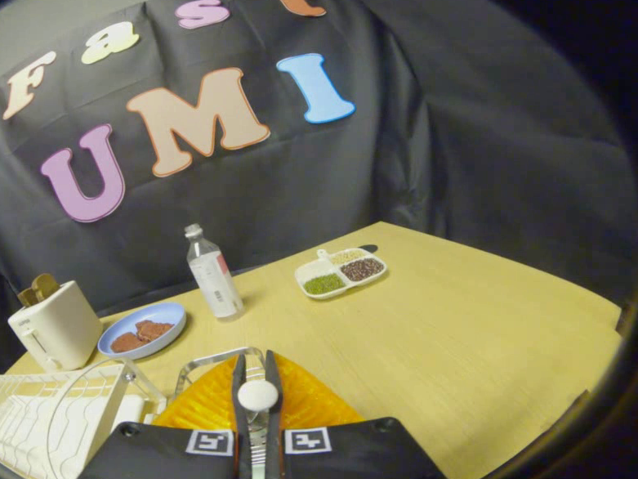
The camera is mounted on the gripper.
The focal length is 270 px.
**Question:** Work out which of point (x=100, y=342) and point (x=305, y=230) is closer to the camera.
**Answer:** point (x=100, y=342)

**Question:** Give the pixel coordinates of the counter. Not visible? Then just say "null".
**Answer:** (x=448, y=341)

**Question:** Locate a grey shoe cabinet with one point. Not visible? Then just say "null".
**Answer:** null

